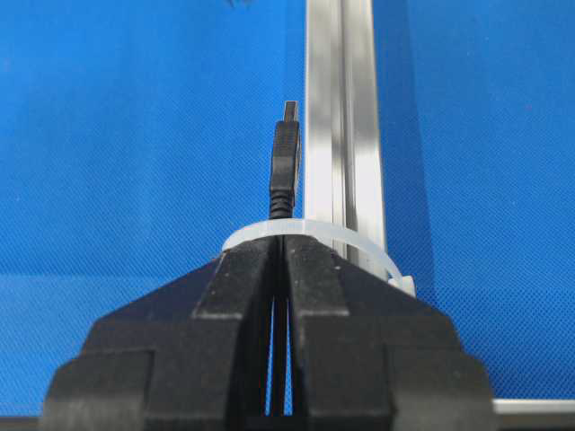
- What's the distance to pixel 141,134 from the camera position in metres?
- Approximately 0.277 metres.
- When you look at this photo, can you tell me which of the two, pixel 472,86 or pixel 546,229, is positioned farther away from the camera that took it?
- Pixel 472,86 sits farther back.
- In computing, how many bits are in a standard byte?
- Eight bits
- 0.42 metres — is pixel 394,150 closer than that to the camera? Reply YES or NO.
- YES
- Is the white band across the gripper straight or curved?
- Curved
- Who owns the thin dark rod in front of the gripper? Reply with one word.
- Unknown
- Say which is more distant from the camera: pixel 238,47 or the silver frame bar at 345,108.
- It's pixel 238,47.
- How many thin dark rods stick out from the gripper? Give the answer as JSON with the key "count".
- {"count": 1}
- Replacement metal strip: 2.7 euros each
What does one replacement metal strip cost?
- One replacement metal strip costs 2.7 euros.
